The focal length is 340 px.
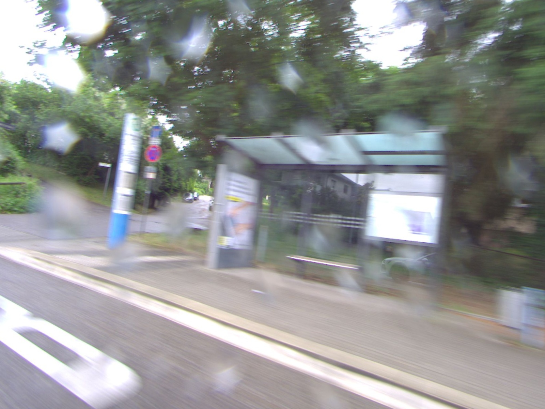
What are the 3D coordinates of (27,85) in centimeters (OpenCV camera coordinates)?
(-1532, -716, 2222)

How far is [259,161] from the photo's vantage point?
8734mm

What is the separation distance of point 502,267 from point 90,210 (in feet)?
60.6

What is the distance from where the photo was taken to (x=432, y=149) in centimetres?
591

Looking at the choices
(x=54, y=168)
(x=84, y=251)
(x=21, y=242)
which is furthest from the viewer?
(x=54, y=168)

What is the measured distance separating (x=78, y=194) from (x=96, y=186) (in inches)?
177

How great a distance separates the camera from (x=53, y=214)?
1480cm

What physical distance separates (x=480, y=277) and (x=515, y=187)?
3590 mm

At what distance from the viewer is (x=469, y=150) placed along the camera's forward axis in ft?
28.2

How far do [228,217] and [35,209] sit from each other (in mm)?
10693

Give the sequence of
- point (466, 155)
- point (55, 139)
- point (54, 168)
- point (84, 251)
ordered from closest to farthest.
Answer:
point (84, 251) < point (466, 155) < point (55, 139) < point (54, 168)

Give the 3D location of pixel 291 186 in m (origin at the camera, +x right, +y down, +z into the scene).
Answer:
(1.01, -0.89, 17.58)

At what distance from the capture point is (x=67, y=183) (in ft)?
81.9

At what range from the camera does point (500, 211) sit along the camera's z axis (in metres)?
9.93

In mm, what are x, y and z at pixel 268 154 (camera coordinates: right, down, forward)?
(-93, -1169, 8223)

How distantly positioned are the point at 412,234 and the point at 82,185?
24.9 metres

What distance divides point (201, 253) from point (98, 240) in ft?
9.98

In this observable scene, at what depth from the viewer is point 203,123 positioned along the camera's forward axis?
9254mm

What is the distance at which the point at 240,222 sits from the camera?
8.29 metres

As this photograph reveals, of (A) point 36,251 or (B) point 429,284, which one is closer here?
(A) point 36,251

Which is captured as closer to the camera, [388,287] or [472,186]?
[388,287]

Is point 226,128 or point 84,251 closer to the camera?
point 84,251

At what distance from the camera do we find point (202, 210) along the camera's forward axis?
4399 centimetres
